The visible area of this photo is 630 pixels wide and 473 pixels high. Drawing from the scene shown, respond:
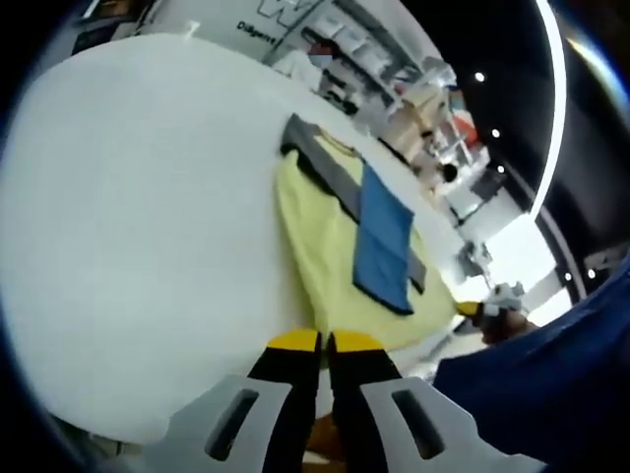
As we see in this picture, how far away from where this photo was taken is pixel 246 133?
228 mm

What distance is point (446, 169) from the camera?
2.122 metres

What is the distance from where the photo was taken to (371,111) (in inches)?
82.39

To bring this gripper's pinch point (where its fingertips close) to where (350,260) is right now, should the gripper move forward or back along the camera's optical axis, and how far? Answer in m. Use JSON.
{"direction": "forward", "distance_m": 0.079}

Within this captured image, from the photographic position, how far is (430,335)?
0.229 metres

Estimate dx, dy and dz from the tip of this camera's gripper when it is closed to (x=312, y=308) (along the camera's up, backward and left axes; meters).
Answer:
(-0.001, -0.018, 0.003)

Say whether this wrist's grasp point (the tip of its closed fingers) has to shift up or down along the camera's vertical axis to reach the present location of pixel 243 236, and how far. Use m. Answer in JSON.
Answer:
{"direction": "up", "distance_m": 0.050}

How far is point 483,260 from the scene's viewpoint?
9.456 feet

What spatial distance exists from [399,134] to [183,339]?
5.609 ft

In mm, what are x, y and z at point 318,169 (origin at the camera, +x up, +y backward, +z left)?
(84, -259, 2)

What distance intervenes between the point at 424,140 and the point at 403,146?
0.646 ft

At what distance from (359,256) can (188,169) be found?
0.181 meters

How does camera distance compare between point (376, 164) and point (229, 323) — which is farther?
point (376, 164)

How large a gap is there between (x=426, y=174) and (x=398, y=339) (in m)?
2.681

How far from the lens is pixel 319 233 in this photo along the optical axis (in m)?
0.192

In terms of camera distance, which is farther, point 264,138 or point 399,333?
point 264,138

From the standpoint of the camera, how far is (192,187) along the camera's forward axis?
0.433ft

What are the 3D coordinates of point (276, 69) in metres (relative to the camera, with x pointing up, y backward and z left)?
(1.246, -1.178, 0.331)

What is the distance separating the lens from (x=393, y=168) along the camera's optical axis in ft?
2.917

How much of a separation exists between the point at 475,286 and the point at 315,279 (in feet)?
3.337

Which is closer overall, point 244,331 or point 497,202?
point 244,331

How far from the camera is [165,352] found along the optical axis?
6.7 cm

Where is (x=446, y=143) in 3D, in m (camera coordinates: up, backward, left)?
(1.666, -3.008, -2.275)

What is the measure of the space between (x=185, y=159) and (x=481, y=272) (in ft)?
3.144

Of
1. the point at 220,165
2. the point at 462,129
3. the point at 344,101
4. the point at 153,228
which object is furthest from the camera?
the point at 462,129

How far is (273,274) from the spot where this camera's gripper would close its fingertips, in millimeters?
41

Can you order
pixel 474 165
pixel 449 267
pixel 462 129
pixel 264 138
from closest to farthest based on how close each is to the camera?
pixel 264 138 → pixel 449 267 → pixel 462 129 → pixel 474 165
